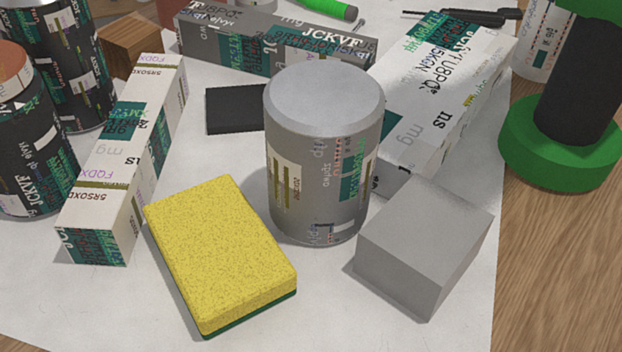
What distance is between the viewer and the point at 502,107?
473mm

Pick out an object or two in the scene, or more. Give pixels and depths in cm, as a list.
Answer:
- USB stick (513, 12): 58.1 cm
- block (420, 245): 30.8 cm
- box (125, 164): 35.0 cm

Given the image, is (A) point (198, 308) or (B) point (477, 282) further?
(B) point (477, 282)

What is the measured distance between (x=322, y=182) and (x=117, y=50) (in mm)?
265

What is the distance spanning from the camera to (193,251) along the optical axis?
323 millimetres

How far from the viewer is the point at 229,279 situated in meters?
0.309

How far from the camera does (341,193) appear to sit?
1.041ft

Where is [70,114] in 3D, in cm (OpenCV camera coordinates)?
(-19.7, -5.0, 41.4)

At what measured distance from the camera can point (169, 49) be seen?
0.525 metres

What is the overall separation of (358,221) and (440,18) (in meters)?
0.261

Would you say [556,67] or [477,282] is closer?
[477,282]

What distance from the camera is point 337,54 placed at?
17.70 inches

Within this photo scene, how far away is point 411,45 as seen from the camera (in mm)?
471

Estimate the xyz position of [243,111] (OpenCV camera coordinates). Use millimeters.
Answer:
(-60, -57, 446)

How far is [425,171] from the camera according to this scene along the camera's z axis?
0.372 metres

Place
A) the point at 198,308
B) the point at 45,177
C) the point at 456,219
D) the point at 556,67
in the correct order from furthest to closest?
the point at 556,67, the point at 45,177, the point at 456,219, the point at 198,308

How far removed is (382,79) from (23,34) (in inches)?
10.85

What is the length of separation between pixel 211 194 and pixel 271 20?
0.695 feet
